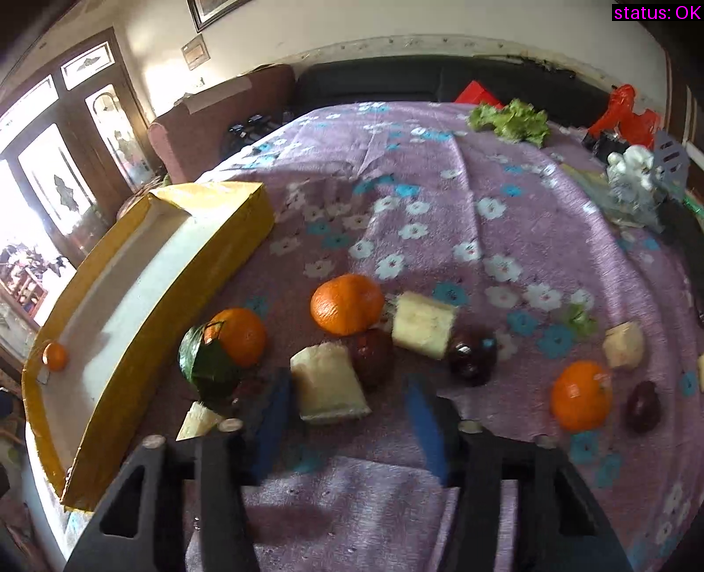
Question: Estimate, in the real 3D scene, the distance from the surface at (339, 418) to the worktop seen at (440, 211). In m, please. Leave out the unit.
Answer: 0.167

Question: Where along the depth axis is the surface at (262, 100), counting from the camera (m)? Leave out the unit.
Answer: 1.127

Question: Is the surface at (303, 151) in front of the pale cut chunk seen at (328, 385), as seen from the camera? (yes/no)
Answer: No

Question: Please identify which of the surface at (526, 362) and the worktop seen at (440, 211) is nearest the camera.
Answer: surface at (526, 362)

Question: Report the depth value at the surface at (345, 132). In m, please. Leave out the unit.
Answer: 0.357

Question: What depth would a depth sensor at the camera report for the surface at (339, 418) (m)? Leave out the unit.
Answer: 0.112

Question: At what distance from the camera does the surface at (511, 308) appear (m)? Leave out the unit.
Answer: 0.137

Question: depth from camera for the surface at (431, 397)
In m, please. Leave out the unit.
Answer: 0.093

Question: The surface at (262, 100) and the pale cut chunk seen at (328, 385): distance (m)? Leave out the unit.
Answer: 1.608

